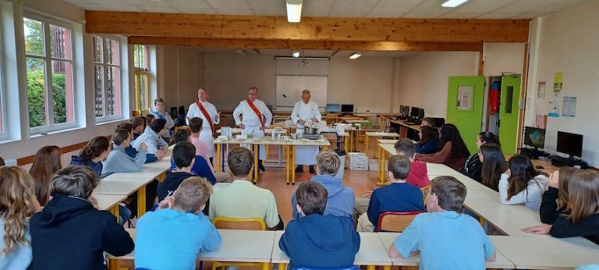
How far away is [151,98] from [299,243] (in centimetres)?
928

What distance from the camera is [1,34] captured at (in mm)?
4988

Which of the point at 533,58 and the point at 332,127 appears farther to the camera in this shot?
the point at 332,127

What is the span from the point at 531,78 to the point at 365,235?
18.6ft

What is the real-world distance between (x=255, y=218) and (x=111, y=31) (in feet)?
18.1

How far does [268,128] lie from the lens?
9070mm

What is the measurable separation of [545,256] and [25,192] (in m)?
2.85

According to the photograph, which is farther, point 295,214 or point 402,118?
point 402,118

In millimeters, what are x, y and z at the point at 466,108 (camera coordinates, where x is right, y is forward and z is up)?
(3603, 8914, 565)

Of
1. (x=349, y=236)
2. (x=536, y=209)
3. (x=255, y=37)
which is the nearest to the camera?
(x=349, y=236)

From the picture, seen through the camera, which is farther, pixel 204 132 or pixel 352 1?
pixel 204 132

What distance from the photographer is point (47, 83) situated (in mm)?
5973

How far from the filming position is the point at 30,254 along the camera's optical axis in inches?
80.5

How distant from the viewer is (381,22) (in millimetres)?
6945

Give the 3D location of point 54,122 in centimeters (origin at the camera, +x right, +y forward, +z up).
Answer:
(-372, 624, 18)

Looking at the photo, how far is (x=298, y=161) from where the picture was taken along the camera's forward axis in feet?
23.4

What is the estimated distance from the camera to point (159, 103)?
25.6 ft

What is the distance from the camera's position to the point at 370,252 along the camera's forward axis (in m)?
2.35

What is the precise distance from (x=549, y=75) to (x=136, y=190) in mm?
6088

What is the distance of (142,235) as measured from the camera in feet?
6.70

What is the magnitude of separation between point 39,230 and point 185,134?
3487mm

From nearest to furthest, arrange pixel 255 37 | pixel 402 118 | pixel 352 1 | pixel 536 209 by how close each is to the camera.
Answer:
pixel 536 209 → pixel 352 1 → pixel 255 37 → pixel 402 118

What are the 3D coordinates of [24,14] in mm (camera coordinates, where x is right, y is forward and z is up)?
(-3548, 5316, 1555)
